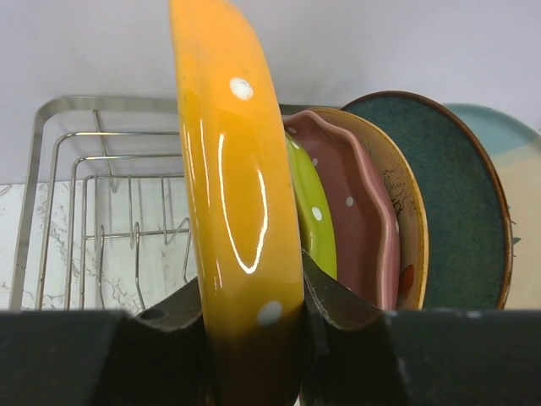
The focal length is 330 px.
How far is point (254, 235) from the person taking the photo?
75 mm

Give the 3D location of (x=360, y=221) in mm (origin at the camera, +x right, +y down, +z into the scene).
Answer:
(50, 10, 181)

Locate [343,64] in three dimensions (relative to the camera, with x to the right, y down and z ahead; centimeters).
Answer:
(6.5, -12.0, 28.5)

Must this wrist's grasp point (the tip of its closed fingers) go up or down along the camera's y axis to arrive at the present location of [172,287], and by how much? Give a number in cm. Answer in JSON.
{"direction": "down", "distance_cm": 5.8}

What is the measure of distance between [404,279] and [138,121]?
243 mm

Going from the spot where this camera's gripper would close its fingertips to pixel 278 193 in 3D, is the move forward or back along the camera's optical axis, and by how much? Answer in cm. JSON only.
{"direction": "back", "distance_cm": 7.0}

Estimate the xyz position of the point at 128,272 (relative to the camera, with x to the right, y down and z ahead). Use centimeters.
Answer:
(-13.1, 6.4, 30.7)

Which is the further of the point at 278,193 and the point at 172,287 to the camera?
the point at 172,287

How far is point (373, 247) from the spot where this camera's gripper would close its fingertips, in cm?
6.0

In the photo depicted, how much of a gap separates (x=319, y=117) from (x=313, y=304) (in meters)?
0.159

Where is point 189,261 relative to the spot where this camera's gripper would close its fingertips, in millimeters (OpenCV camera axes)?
(-76, 37, 178)

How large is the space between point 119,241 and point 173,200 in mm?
66

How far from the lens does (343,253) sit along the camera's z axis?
18.9 centimetres

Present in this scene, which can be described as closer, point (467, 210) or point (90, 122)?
point (467, 210)

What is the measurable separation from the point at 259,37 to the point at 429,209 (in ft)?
0.547

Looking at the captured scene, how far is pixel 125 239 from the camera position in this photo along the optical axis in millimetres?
320

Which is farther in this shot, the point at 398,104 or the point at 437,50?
the point at 437,50

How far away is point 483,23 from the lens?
0.917ft

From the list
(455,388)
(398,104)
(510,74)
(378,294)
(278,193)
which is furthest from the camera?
(510,74)

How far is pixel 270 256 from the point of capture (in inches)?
3.01

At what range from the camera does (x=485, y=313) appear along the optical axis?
0.112 ft

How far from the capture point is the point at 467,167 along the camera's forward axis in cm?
18.5

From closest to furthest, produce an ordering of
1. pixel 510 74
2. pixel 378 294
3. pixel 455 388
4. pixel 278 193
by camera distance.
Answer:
1. pixel 455 388
2. pixel 278 193
3. pixel 378 294
4. pixel 510 74

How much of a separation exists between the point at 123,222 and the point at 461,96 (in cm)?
39.3

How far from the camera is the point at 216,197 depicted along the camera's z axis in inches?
2.88

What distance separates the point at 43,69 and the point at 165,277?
193 mm

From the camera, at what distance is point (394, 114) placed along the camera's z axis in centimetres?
22.6
